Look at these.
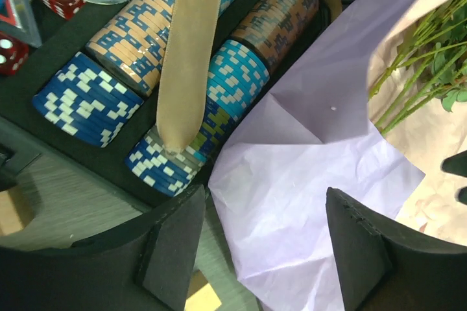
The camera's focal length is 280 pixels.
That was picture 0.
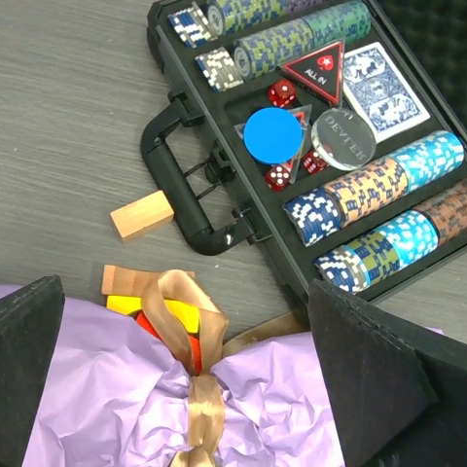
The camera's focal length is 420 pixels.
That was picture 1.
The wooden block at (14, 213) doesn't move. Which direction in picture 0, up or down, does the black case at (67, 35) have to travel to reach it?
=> down
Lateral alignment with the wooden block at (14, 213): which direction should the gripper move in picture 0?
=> left
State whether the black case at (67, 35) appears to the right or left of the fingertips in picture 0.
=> left
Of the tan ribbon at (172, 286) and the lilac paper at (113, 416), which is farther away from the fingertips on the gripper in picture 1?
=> tan ribbon
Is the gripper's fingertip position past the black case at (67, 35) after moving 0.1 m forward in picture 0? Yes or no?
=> yes
